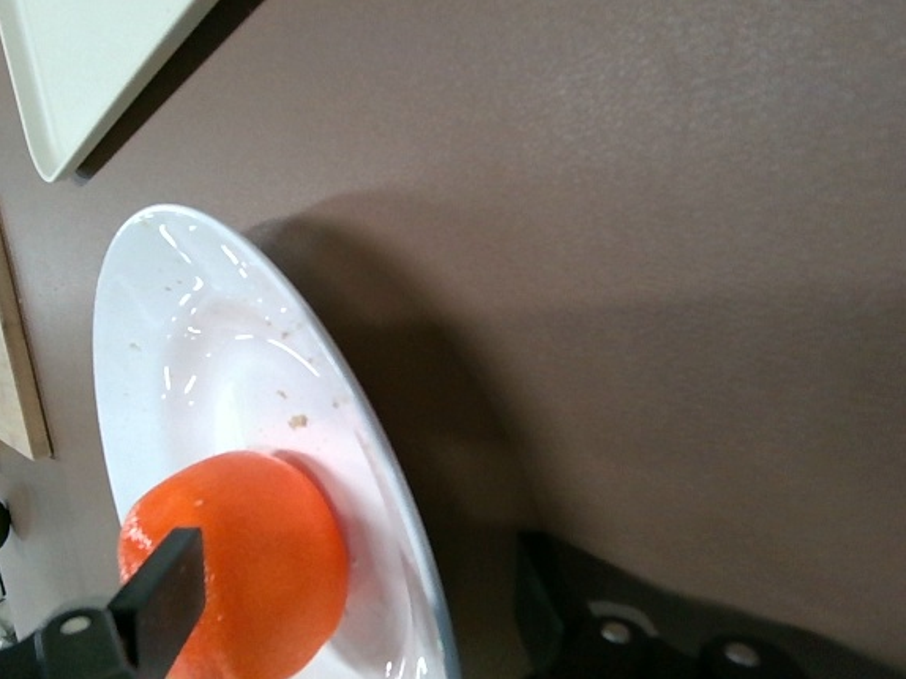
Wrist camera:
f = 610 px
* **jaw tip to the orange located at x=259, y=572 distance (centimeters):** 3
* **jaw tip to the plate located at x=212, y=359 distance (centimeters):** 11
